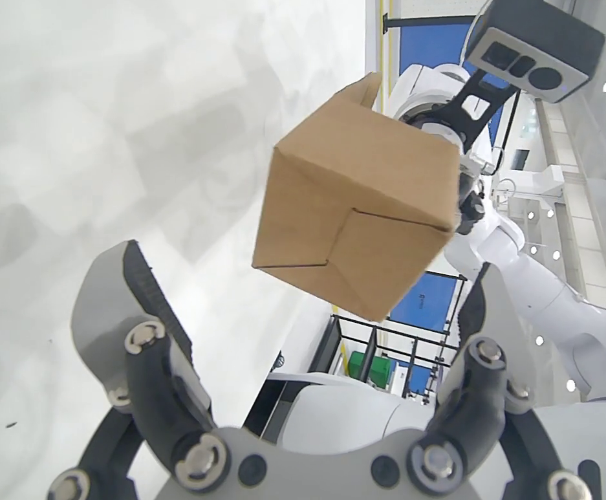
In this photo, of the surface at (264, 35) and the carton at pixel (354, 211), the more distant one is the surface at (264, 35).
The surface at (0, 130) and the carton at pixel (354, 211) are 150 mm apart.
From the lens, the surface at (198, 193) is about 240 mm away.
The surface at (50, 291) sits 157 mm from the camera.
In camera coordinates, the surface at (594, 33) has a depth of 143 mm.
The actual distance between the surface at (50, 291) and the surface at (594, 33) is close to 313 mm.
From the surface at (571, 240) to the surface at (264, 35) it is 6063 mm.
